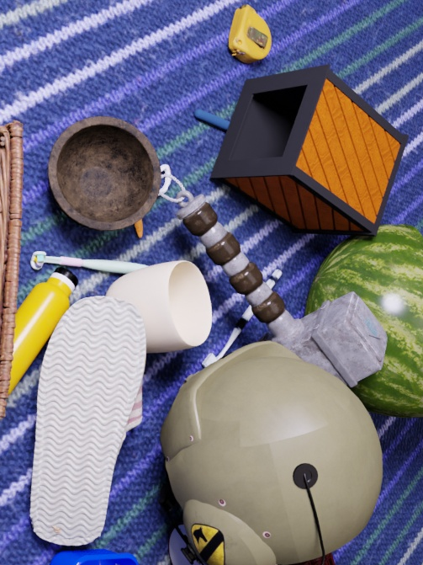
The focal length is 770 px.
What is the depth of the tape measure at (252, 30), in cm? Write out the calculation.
Edges: (247, 4), (247, 63)
Actual size parallel to the image plane ≈ 7.8 cm
Apparent size = 63 − 4 = 59 px
Distance from the camera = focal length × actual size ÷ apparent size = 770 × 7.8 ÷ 59 = 101.8 cm
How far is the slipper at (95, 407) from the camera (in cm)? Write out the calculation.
Edges: (112, 296), (46, 542)
Actual size parallel to the image plane ≈ 26.5 cm
Apparent size = √((112 − 46)² + (542 − 296)²) = 255 px
Distance from the camera = focal length × actual size ÷ apparent size = 770 × 26.5 ÷ 255 = 80.0 cm
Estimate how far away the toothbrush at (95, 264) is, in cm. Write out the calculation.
Edges: (30, 260), (147, 266)
Actual size parallel to the image plane ≈ 13.1 cm
Apparent size = √((147 − 30)² + (266 − 260)²) = 117 px
Distance from the camera = focal length × actual size ÷ apparent size = 770 × 13.1 ÷ 117 = 86.2 cm
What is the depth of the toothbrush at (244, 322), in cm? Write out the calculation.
Edges: (281, 270), (204, 367)
Actual size parallel to the image plane ≈ 16.1 cm
Apparent size = √((281 − 204)² + (367 − 270)²) = 124 px
Distance from the camera = focal length × actual size ÷ apparent size = 770 × 16.1 ÷ 124 = 100.0 cm
